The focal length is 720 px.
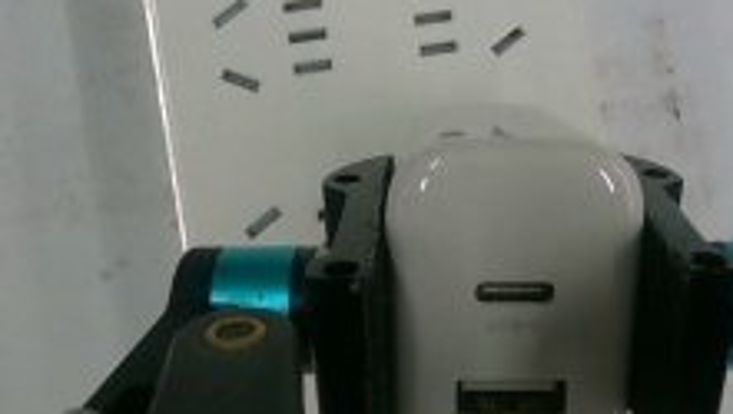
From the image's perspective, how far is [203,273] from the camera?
0.094 metres

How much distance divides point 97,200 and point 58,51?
36 mm

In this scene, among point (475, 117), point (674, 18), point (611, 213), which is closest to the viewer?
point (611, 213)

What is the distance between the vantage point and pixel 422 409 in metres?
0.099

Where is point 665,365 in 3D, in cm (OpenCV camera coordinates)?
(3.7, 1.9, 8.4)

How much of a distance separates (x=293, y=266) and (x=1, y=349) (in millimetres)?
106

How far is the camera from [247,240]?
0.139m

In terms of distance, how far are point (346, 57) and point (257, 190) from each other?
0.102ft

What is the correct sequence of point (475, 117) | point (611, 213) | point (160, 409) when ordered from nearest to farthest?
point (160, 409), point (611, 213), point (475, 117)

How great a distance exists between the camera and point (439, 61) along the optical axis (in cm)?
14.2

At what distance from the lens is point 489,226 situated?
0.304ft

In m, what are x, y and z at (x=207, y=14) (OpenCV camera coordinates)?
(-0.030, -0.037, 0.145)

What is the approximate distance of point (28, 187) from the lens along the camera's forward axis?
0.171 metres

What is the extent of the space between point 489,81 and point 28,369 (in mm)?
120

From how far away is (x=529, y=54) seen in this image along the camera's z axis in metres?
0.142

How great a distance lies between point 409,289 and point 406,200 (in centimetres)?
1.2

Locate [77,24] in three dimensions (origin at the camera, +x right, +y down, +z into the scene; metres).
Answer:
(-0.066, -0.042, 0.176)

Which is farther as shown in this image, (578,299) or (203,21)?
(203,21)

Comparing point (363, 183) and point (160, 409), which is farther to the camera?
point (363, 183)

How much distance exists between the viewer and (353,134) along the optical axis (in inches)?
5.54

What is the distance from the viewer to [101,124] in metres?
0.173

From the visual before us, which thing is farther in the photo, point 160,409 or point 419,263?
point 419,263
